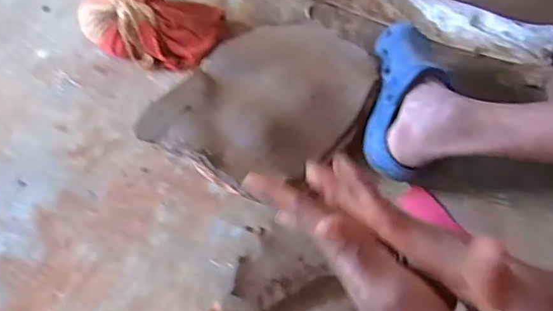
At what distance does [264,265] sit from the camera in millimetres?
587

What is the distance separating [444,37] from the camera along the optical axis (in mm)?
881

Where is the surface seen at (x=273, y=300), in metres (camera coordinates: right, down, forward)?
(-0.005, 0.159, 0.573)

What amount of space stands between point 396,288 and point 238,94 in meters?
0.484

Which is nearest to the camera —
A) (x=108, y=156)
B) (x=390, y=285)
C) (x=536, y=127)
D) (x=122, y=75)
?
(x=390, y=285)

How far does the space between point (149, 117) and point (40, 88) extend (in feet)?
0.856

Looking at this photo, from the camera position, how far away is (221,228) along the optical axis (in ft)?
2.259

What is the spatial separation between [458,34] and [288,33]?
311 mm

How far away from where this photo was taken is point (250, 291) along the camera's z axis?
0.578 m

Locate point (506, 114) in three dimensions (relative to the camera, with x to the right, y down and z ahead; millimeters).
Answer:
(282, -52, 625)

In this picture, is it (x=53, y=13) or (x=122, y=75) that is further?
(x=53, y=13)

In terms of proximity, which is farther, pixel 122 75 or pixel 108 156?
pixel 122 75

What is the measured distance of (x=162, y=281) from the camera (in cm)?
65.4

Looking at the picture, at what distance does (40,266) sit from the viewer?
0.668 m

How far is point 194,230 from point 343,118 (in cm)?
26.1

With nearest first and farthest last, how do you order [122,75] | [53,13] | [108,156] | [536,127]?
[536,127], [108,156], [122,75], [53,13]

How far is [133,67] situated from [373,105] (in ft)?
1.376

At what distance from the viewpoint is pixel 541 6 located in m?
0.861

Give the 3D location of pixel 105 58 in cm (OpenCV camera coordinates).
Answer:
(-30.3, -17.2, 86.7)

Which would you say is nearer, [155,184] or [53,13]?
[155,184]

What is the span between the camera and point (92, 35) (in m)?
0.867

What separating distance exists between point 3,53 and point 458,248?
2.839 feet

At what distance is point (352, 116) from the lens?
2.375ft
